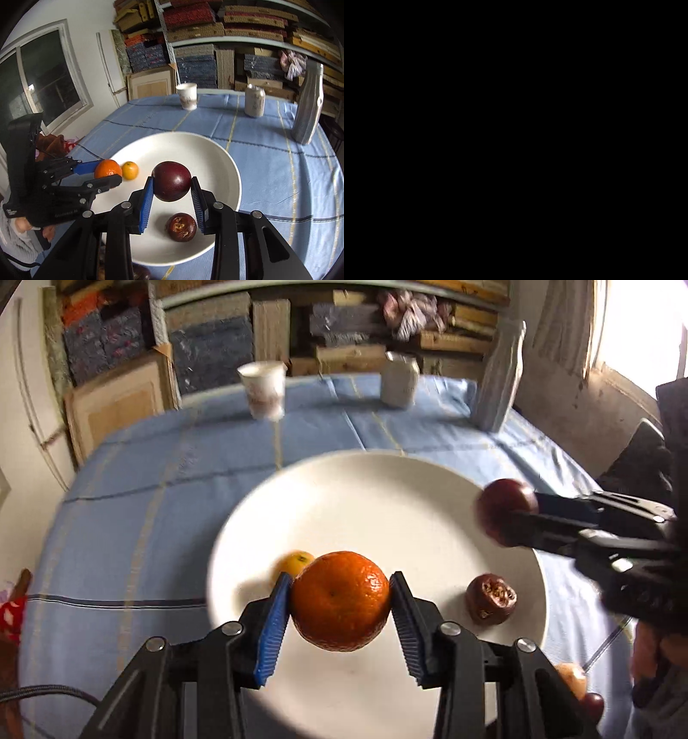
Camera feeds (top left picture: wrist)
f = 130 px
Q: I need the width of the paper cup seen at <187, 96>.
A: 6.1 centimeters
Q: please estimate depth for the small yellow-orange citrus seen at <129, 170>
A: 23.0 centimeters
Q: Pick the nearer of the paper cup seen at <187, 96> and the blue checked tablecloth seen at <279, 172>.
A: the blue checked tablecloth
